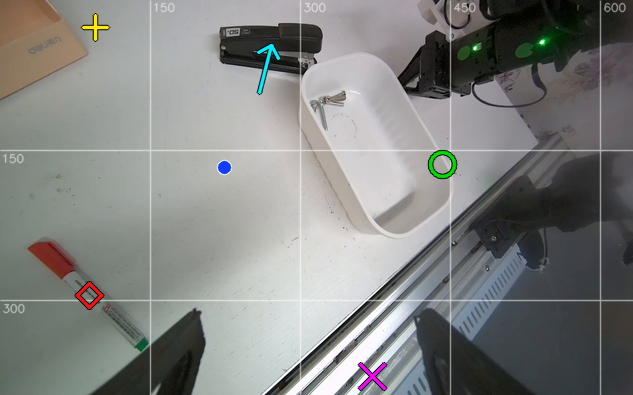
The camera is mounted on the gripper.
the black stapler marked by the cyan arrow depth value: 32.1cm
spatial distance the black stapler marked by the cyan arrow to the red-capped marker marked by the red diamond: 35.2cm
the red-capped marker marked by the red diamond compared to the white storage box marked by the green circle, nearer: The red-capped marker
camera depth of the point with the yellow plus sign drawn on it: 28.8cm
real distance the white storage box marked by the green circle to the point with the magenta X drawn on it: 28.8cm
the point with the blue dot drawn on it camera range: 29.2cm
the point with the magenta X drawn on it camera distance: 28.2cm
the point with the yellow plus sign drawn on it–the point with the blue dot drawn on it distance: 23.8cm
